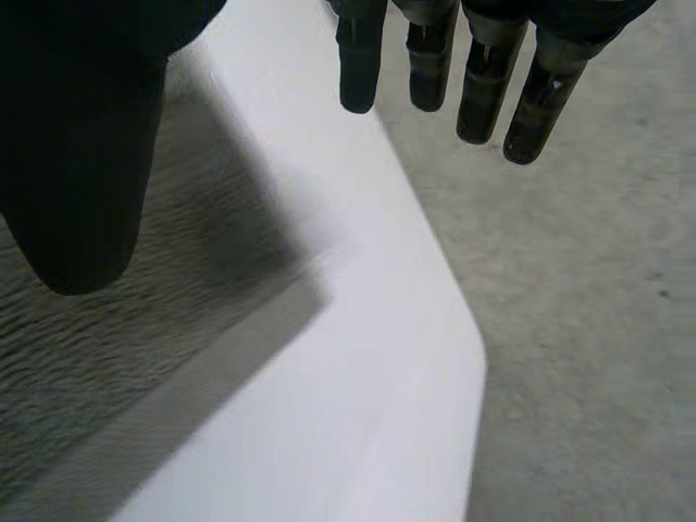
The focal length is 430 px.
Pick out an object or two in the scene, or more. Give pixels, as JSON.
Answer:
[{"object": "towel", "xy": [98, 359]}]

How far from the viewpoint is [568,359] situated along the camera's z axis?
540 millimetres

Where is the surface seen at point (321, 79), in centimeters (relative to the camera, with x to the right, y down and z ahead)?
(-2.4, -18.5, 44.5)

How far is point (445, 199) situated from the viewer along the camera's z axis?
535 millimetres

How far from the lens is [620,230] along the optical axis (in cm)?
47.4

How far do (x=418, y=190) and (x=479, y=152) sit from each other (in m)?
0.086

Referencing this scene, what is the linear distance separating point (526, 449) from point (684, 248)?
33.6cm

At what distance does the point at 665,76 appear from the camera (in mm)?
418

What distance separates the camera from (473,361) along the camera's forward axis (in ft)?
1.611

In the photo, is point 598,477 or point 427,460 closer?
point 427,460

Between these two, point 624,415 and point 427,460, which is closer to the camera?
point 427,460

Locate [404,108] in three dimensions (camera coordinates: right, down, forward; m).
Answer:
(0.073, -0.181, 0.518)

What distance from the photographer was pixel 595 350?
524 millimetres

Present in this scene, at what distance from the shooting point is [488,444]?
62.5 centimetres

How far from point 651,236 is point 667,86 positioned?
6.06 inches

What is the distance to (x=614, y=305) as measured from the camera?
0.500m

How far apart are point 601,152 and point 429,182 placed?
18.9 centimetres
